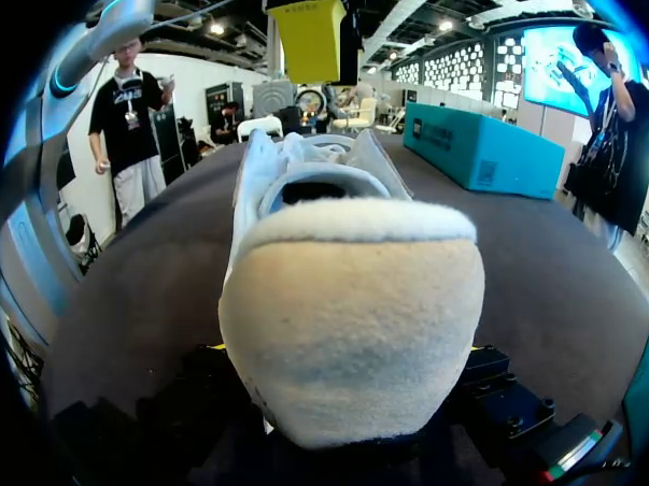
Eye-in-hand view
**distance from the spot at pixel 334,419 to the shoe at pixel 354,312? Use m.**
0.03 meters

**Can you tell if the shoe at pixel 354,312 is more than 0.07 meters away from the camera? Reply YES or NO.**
NO

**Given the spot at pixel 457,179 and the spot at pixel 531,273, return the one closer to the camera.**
the spot at pixel 531,273

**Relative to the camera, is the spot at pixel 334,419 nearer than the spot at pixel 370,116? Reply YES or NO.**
YES

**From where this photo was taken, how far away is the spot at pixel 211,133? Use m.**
3.35 meters

